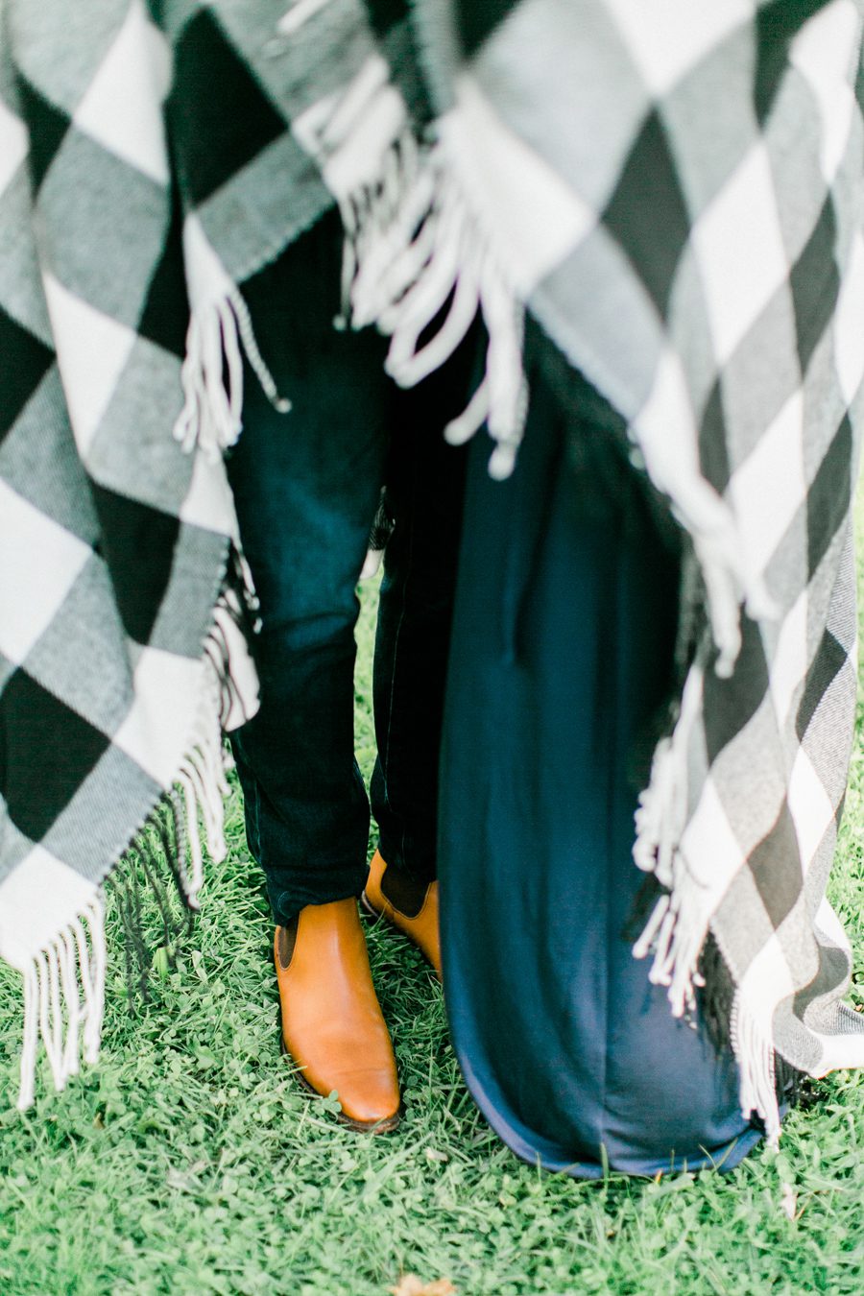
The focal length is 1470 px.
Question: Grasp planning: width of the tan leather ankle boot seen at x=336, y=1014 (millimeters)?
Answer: It's about 107 mm across.

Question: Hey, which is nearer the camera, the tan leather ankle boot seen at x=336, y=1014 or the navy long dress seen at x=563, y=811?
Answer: The navy long dress is closer.

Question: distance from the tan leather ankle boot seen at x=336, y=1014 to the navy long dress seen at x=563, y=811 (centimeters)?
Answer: They're about 44.5 cm apart.

